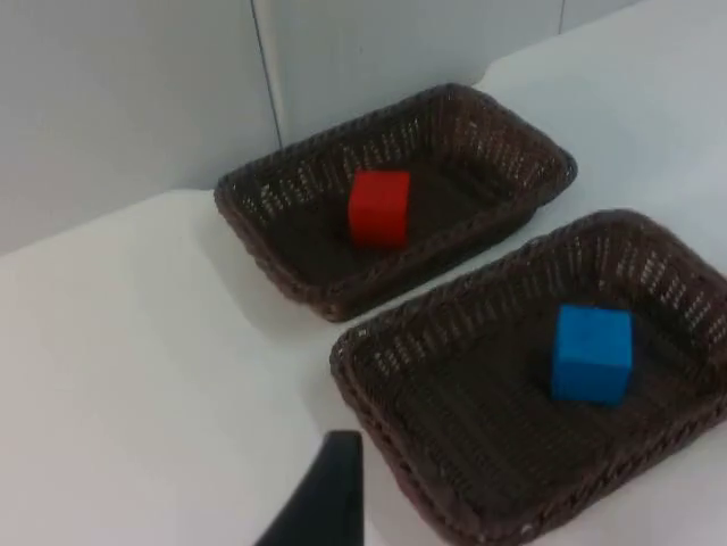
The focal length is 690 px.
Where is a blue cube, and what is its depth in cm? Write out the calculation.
Pixel: (592, 353)
Endpoints: (588, 401), (598, 307)
Span in the image = sqrt((598 - 588)^2 + (401 - 307)^2) = 95 px
Real span ≈ 6.9 cm
Distance from the camera = focal length * real span / span in the image = 690 * 6.9 / 95 = 50.1 cm
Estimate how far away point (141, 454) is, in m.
0.528
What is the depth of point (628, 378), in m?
0.529
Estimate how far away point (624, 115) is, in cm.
77.5
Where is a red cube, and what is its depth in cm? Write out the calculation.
Pixel: (378, 208)
Endpoints: (376, 246), (380, 171)
Span in the image = sqrt((380 - 376)^2 + (246 - 171)^2) = 75 px
Real span ≈ 6.7 cm
Distance from the camera = focal length * real span / span in the image = 690 * 6.7 / 75 = 61.6 cm
